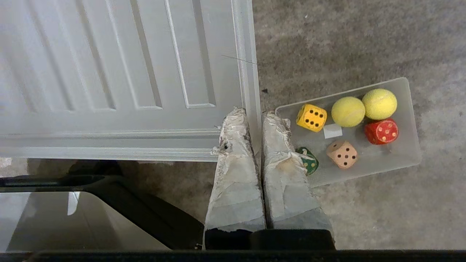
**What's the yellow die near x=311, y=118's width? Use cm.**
5.8 cm

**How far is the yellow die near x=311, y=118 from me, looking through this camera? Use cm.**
50.1 cm

